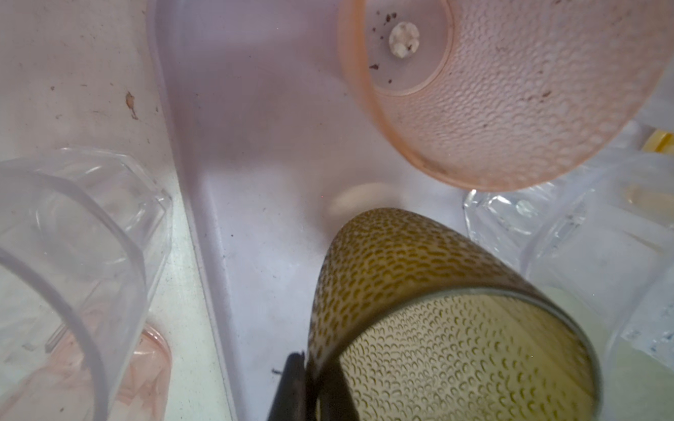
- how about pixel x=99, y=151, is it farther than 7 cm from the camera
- yes
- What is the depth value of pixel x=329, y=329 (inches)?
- 3.3 in
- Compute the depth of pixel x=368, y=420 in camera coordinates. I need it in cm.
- 11.7 cm
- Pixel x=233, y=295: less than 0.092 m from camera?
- no
